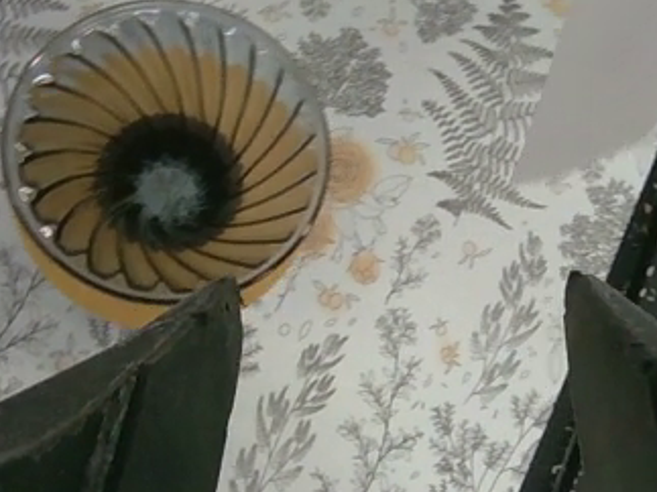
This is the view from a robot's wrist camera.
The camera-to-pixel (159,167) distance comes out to 13.9 inches.
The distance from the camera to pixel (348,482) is 17.2 inches.
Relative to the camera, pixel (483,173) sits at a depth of 19.0 inches.
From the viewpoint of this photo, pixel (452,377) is 18.0 inches away.
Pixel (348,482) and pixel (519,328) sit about 5.2 inches from each other.
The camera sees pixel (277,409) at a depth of 17.1 inches.
